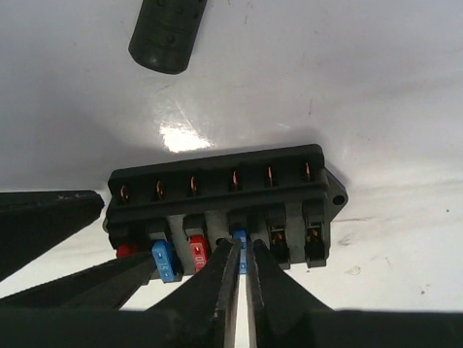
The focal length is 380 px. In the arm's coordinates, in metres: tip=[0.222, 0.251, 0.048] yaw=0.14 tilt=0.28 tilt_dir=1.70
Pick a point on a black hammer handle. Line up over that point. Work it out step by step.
Black hammer handle: at (172, 14)
Going straight down, the gripper lands at: (235, 232)
Error right in the image ≈ -0.018 m
Error up in the image ≈ 0.079 m
Image right, in the arm's axes = (cos(yaw), sin(yaw)) = (cos(0.14), sin(0.14)) = (0.990, 0.140)
Image up, in the arm's axes = (-sin(yaw), cos(yaw)) = (-0.140, 0.990)
Move = error right · image right + error up · image up = -0.018 · (0.990, 0.140) + 0.079 · (-0.140, 0.990) = (-0.029, 0.076) m
Target = tip + move = (0.222, 0.251) + (-0.029, 0.076) = (0.193, 0.327) m
Length of the move = √((-0.029)² + 0.076²) = 0.081 m
Already lined up (within 0.02 m)? 0.081 ≥ 0.02, so no
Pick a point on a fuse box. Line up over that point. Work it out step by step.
Fuse box: at (227, 193)
Going straight down, the gripper lands at: (235, 232)
Error right in the image ≈ -0.003 m
Error up in the image ≈ 0.014 m
Image right, in the arm's axes = (cos(yaw), sin(yaw)) = (cos(0.14), sin(0.14)) = (0.990, 0.140)
Image up, in the arm's axes = (-sin(yaw), cos(yaw)) = (-0.140, 0.990)
Move = error right · image right + error up · image up = -0.003 · (0.990, 0.140) + 0.014 · (-0.140, 0.990) = (-0.005, 0.013) m
Target = tip + move = (0.222, 0.251) + (-0.005, 0.013) = (0.217, 0.264) m
Length of the move = √((-0.005)² + 0.013²) = 0.014 m
Already lined up (within 0.02 m)? 0.014 < 0.02, so yes
